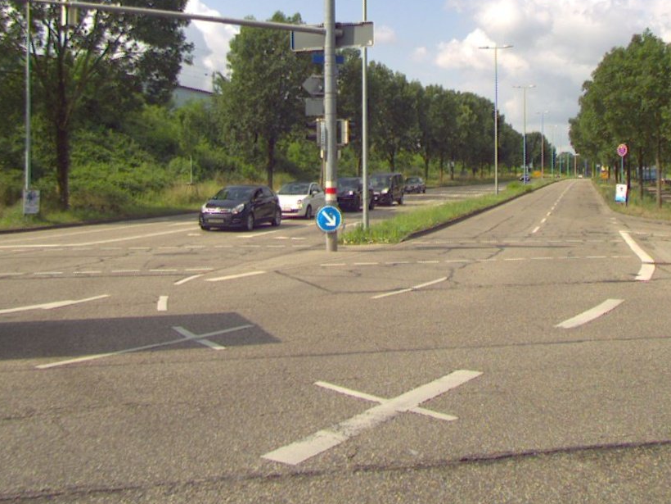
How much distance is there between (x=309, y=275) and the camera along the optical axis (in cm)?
1472

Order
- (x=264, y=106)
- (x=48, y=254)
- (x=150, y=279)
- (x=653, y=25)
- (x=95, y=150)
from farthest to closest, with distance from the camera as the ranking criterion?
(x=264, y=106), (x=95, y=150), (x=653, y=25), (x=48, y=254), (x=150, y=279)

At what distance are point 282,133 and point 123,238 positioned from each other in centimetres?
3741

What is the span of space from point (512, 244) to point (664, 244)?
4355 mm

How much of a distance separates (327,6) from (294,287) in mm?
8612

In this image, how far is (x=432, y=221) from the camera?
27.7 m

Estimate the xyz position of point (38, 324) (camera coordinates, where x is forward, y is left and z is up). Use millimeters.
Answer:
(9812, 3599, -829)

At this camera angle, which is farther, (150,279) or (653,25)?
(653,25)

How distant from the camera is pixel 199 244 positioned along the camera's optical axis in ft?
69.4

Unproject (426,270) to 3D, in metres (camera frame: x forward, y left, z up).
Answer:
(15.55, -1.71, -0.33)

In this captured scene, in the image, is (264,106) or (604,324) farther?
(264,106)

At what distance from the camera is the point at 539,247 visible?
68.4 feet

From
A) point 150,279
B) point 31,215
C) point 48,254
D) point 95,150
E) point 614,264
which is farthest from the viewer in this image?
point 95,150

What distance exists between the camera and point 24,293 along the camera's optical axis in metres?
12.5

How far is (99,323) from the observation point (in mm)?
9884

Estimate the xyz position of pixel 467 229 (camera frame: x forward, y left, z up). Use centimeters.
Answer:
(2706, -435, 73)

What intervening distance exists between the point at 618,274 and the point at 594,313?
4735 millimetres

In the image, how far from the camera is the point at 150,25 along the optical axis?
101 ft

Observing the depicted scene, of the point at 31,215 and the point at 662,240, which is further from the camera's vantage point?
the point at 31,215

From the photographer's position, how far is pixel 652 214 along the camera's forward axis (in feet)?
118

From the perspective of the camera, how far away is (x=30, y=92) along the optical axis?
3260 centimetres

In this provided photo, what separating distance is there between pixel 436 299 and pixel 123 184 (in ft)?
110

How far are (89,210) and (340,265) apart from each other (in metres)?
21.5
